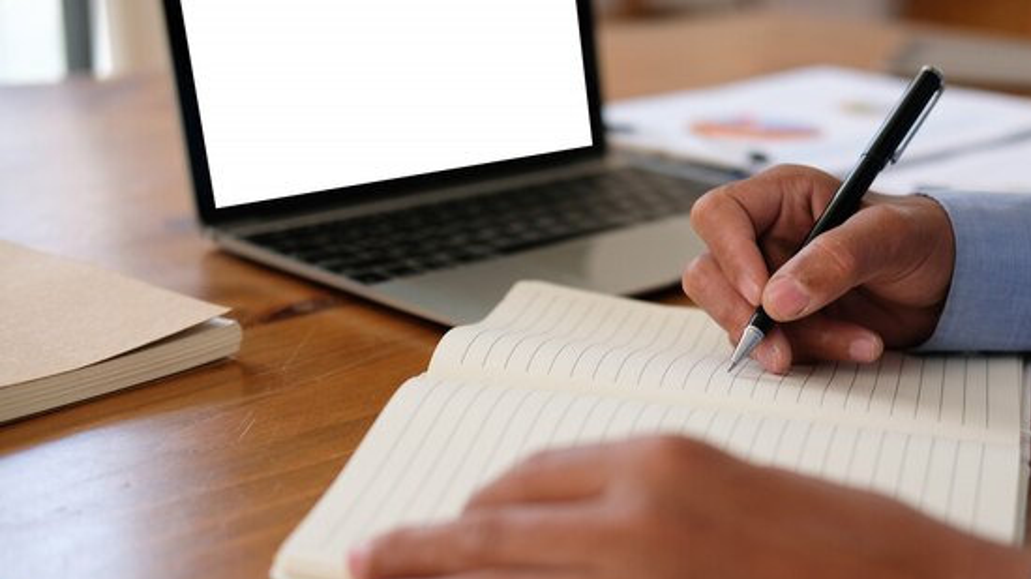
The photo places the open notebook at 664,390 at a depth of 0.73 meters.
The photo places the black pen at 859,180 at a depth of 0.80 meters.
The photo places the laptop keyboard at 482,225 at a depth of 0.92 meters.
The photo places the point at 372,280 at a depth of 0.85 meters.
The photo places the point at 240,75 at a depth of 0.88 meters.
